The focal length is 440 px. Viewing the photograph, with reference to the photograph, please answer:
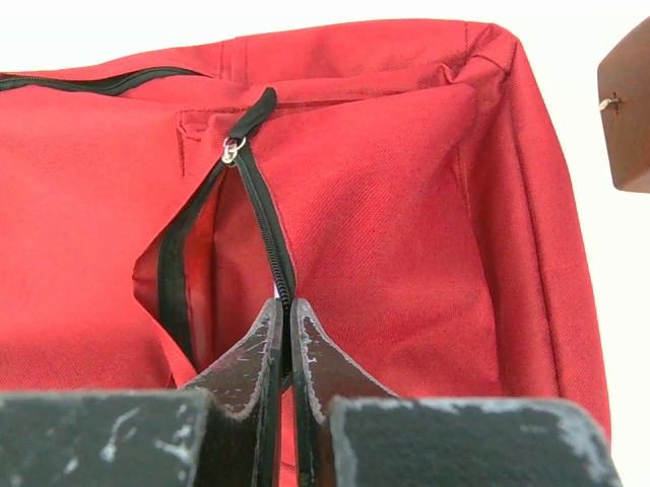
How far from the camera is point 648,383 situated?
0.304 meters

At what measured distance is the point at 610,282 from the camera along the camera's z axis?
0.317m

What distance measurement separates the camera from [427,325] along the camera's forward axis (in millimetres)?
238

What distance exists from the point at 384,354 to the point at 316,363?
0.485 ft

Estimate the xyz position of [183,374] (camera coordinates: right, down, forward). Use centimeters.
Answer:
(-7.8, 7.2, 23.5)

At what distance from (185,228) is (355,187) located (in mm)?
112

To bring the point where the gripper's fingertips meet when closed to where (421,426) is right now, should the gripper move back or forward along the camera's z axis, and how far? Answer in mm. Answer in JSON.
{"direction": "back", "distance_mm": 116}

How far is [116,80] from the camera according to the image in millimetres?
273

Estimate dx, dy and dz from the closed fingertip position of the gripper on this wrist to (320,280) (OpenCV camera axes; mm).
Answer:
(10, -4, 54)

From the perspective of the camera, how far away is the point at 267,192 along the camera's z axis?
0.614 feet

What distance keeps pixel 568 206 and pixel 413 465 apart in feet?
0.878

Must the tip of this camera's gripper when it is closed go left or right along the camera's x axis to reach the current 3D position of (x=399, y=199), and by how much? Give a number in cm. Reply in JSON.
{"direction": "right", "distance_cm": 4.8}

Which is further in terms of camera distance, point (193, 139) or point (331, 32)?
point (331, 32)

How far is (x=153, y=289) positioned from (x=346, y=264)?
122 millimetres

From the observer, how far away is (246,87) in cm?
27.2

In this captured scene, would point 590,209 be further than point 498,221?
Yes

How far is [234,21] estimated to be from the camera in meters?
0.397

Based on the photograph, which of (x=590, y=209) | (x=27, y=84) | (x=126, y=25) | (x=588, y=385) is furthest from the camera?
(x=126, y=25)

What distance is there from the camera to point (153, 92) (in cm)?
27.0

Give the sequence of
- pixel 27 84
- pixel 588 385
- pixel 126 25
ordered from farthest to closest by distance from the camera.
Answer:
pixel 126 25
pixel 27 84
pixel 588 385

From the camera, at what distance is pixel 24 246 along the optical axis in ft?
0.848

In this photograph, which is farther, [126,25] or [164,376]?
[126,25]

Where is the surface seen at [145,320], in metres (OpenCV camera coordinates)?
(-0.105, 0.045, 0.251)

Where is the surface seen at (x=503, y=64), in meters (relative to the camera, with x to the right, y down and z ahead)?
(0.109, -0.110, 0.274)

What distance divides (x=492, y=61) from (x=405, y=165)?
0.112m

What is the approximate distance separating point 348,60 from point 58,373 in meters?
0.271

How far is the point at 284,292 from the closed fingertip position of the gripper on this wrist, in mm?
5
